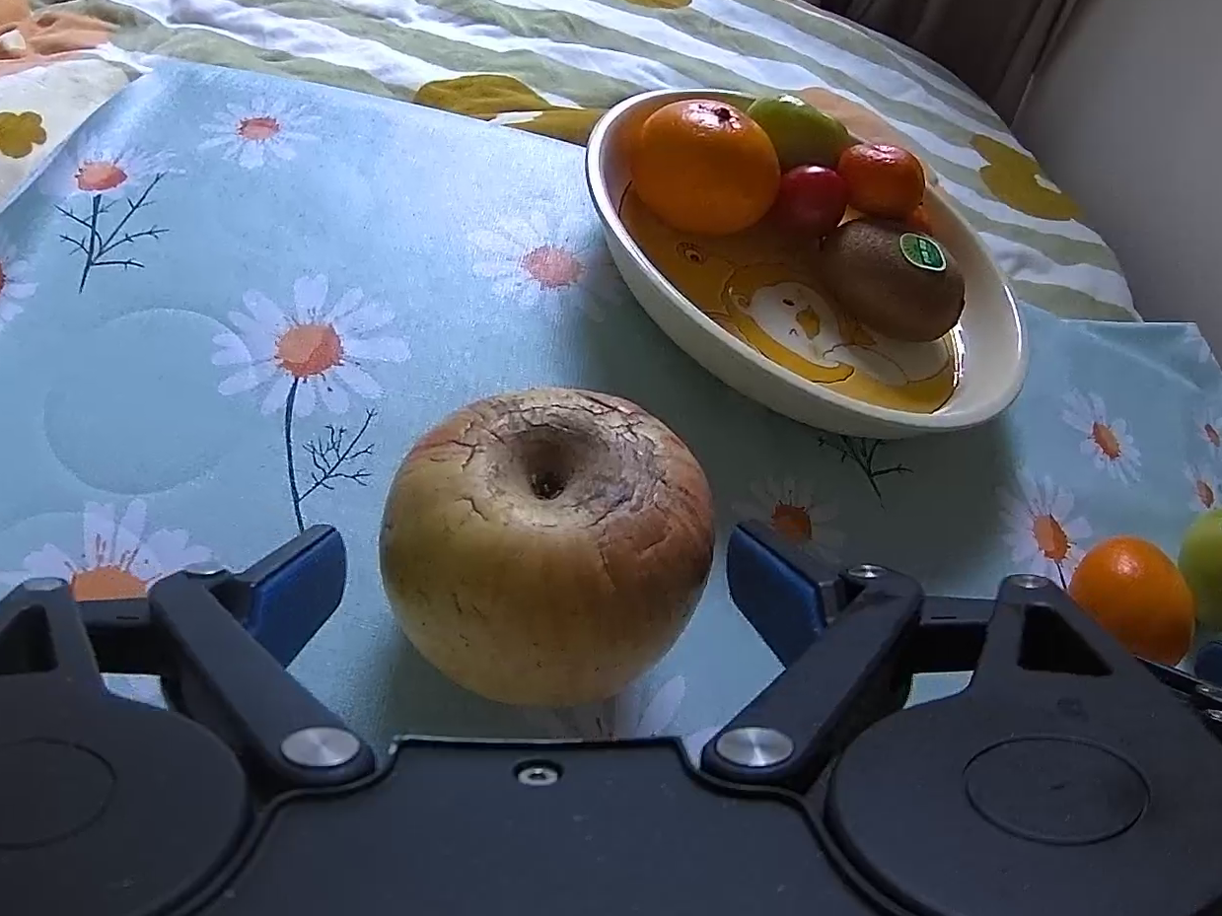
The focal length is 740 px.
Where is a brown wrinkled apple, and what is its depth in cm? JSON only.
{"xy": [546, 532], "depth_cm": 12.6}
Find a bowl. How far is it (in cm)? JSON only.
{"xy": [744, 302], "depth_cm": 27.4}
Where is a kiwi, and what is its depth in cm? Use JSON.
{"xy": [897, 279], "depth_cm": 26.2}
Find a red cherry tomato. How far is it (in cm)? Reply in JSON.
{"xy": [815, 199], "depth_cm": 27.8}
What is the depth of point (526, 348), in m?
0.244
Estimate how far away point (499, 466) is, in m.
0.138
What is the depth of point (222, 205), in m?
0.259
